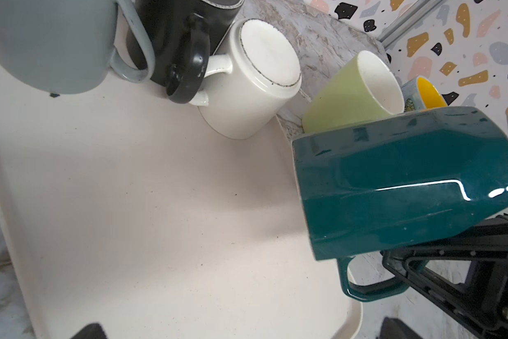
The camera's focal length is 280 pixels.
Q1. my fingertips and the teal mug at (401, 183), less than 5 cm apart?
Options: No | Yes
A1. No

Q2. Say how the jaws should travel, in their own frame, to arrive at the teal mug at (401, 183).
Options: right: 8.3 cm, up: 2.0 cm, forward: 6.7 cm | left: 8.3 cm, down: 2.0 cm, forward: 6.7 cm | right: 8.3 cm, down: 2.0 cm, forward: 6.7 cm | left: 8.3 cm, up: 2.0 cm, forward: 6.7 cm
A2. right: 8.3 cm, up: 2.0 cm, forward: 6.7 cm

